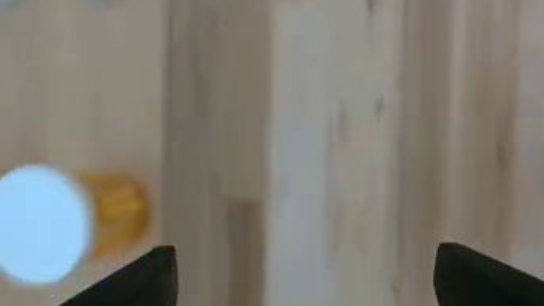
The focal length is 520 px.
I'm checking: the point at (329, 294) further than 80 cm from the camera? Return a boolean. false
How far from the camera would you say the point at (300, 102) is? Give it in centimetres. 39 cm
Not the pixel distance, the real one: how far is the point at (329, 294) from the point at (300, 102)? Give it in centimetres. 15 cm
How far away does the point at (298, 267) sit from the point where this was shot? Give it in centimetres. 39 cm
